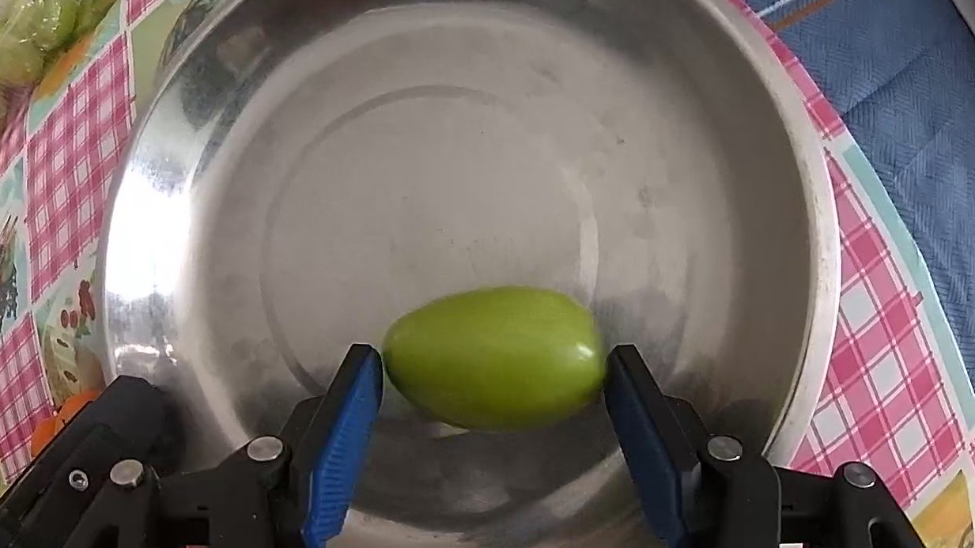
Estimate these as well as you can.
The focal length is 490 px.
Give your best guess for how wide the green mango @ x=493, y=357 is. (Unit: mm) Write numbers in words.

thirty-three millimetres

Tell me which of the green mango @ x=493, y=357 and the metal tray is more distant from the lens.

the metal tray

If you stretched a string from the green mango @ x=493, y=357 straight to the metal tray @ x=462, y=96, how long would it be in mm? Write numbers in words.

ninety-one millimetres

